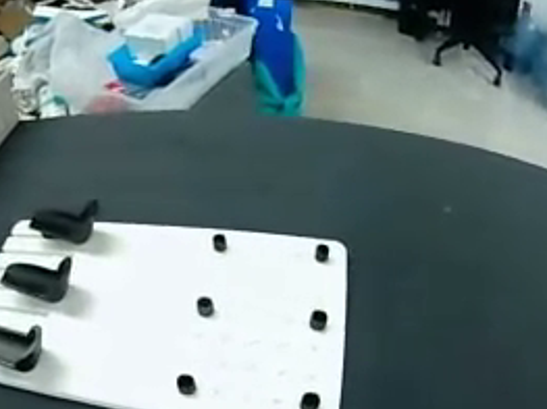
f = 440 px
Depth of the spot at (136, 219) from the viewer (inches)?
around 15.0 in
Tell me how far into the scene the spot at (61, 40) sits, measured from the camera. In inches, please.
around 38.8 in
Does the spot at (290, 356) lie beyond 20 in of the camera?
no
Please report the distance between the lens and the spot at (25, 79). In inches, please.
around 36.9 in
How far into the scene is the spot at (481, 351), counting from the camera (inches)?
around 11.8 in
From the camera, how far is the spot at (50, 23) (inches)?
around 39.5 in
